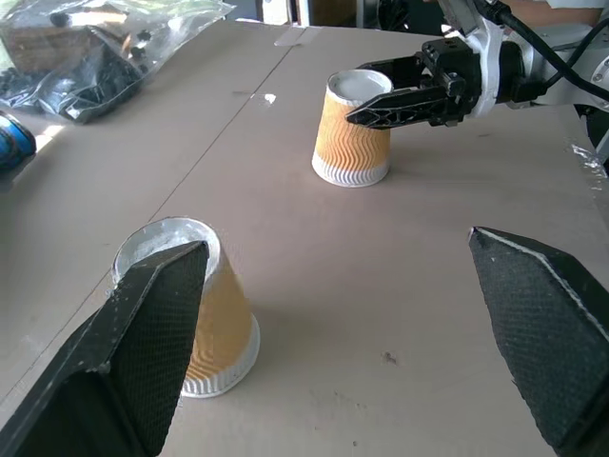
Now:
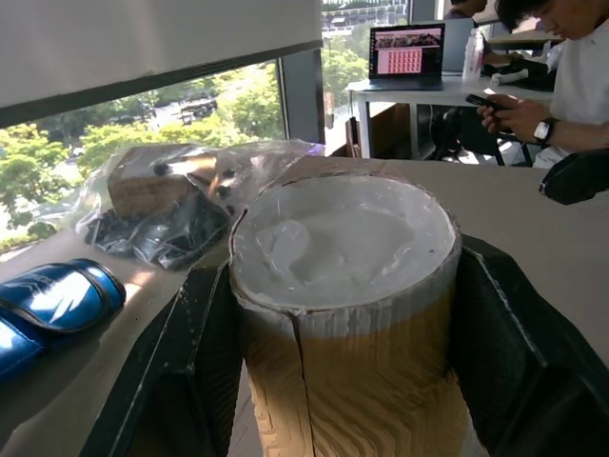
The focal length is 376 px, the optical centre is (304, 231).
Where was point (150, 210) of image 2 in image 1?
[54, 65]
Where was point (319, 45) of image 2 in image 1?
out of view
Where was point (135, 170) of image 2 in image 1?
[30, 20]
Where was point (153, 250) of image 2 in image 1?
[60, 102]
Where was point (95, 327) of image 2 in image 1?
[8, 170]
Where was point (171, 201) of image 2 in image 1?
[76, 55]
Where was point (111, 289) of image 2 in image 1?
[19, 135]
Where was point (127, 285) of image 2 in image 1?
[37, 136]
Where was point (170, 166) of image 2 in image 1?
[70, 16]
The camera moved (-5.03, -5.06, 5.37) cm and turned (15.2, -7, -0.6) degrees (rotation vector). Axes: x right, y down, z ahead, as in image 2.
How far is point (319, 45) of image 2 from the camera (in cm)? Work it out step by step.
Match in image 1: out of view, so can't triangulate
Depth by eye ≈ 133.7 cm
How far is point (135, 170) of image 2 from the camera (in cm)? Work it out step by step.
Match in image 1: (30, 20)
Lens distortion: too large to triangulate
Depth by eye ≈ 46.7 cm
